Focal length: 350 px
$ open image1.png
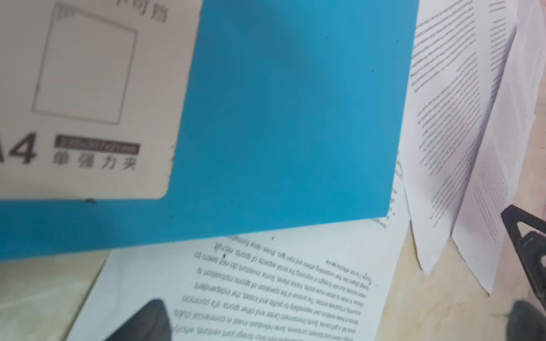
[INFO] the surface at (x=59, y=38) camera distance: 10.1cm
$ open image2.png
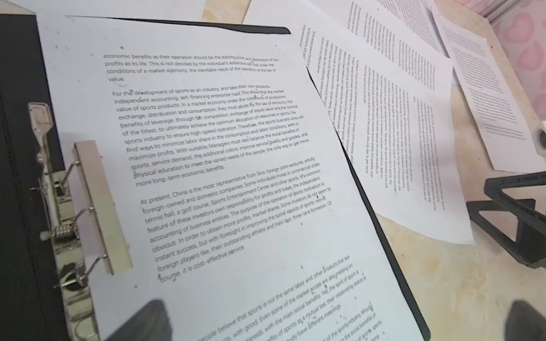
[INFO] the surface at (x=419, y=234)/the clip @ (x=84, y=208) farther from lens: the surface at (x=419, y=234)
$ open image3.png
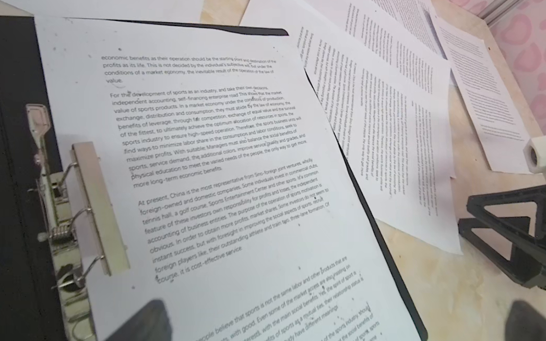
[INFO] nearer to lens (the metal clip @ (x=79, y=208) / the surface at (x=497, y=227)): the metal clip @ (x=79, y=208)
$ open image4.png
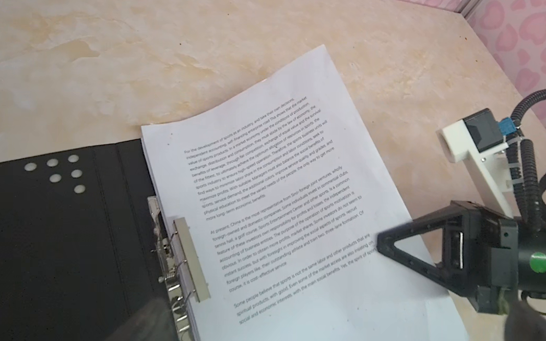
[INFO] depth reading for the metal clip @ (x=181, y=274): 32.2cm
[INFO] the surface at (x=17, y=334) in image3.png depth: 19.0cm
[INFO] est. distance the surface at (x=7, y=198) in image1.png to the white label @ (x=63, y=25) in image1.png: 4.4cm
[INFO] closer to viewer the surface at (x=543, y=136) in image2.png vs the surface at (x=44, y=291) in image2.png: the surface at (x=44, y=291) in image2.png
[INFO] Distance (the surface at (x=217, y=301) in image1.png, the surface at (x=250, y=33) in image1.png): 11.0cm
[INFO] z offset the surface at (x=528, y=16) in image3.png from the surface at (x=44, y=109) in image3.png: 48.4cm
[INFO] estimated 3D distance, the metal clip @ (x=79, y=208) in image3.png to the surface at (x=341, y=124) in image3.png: 22.9cm
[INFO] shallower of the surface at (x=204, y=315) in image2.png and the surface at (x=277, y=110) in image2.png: the surface at (x=204, y=315) in image2.png
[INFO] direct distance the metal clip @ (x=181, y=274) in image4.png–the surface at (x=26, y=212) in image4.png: 12.7cm
